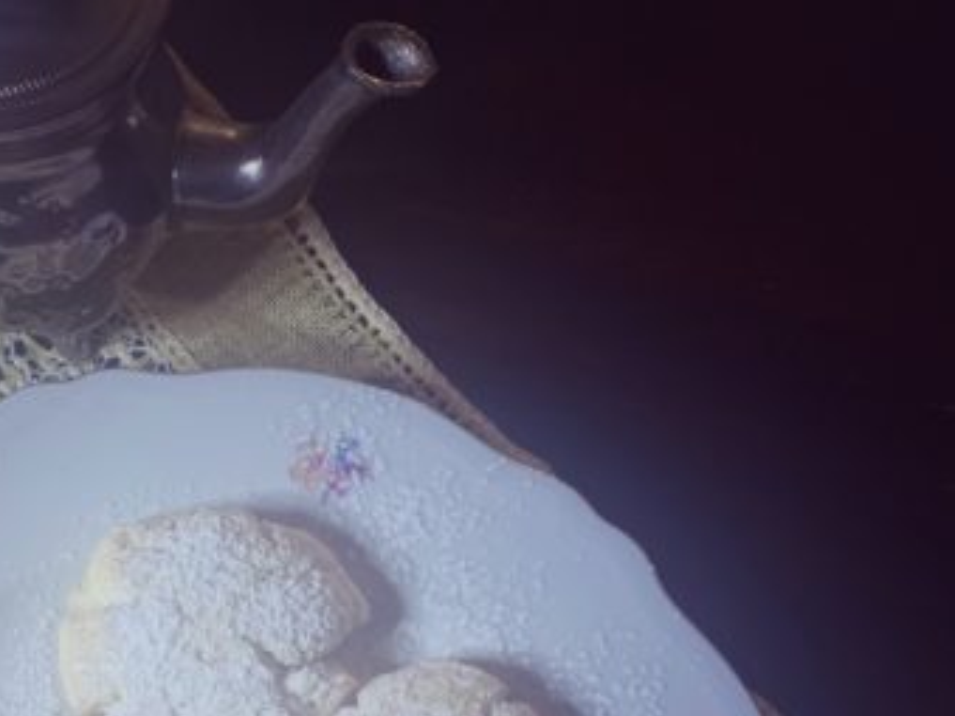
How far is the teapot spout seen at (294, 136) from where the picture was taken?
0.504 metres

